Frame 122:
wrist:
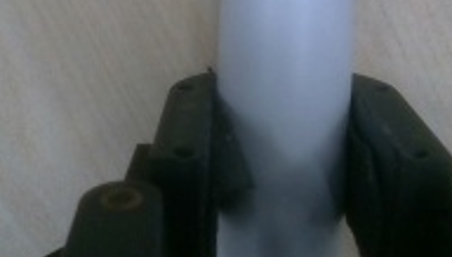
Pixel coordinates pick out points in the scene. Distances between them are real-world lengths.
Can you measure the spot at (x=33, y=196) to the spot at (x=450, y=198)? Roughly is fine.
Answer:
90 mm
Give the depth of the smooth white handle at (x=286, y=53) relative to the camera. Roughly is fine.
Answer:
79 mm
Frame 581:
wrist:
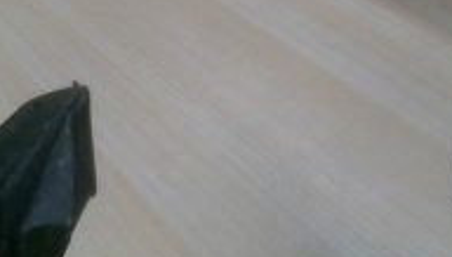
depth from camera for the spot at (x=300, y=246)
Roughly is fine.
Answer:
161 mm
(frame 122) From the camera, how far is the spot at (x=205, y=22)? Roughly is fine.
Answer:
109 mm
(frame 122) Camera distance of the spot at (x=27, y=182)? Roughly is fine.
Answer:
119 mm
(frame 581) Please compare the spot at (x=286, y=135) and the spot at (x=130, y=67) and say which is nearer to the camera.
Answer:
the spot at (x=286, y=135)
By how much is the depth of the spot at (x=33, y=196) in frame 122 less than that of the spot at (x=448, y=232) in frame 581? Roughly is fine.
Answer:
34 mm
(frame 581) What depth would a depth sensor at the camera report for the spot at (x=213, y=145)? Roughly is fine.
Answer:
185 mm
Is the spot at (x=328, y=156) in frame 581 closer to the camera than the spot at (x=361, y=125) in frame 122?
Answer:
no
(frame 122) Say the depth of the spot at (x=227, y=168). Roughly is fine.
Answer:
87 mm
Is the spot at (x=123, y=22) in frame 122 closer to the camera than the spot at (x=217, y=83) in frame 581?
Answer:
yes
